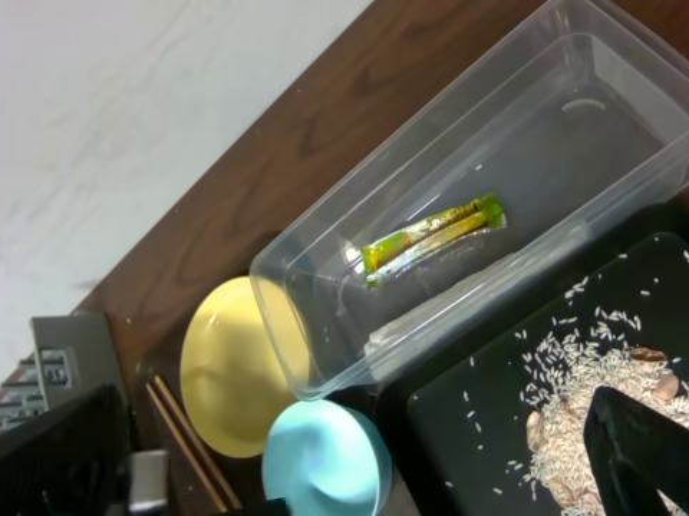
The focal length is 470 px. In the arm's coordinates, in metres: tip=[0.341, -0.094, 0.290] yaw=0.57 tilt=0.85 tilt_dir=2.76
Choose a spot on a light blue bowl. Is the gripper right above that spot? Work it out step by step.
Light blue bowl: at (327, 465)
Spot straight below the gripper: (575, 384)
Offset right in the picture ≈ -0.214 m
Offset up in the picture ≈ -0.079 m
Picture right, in the arm's axes = (cos(yaw), sin(yaw)) = (cos(0.57), sin(0.57)) = (0.842, 0.540)
Picture up, in the arm's axes = (-sin(yaw), cos(yaw)) = (-0.540, 0.842)
Move = offset right × picture right + offset up × picture up = -0.214 × (0.842, 0.540) + (-0.079) × (-0.540, 0.842) = (-0.138, -0.182) m
Goal = tip + move = (0.341, -0.094) + (-0.138, -0.182) = (0.203, -0.276) m
Distance to move = √((-0.138)² + (-0.182)²) = 0.228 m
Lined up (within 0.02 m)? 0.228 ≥ 0.02, so no
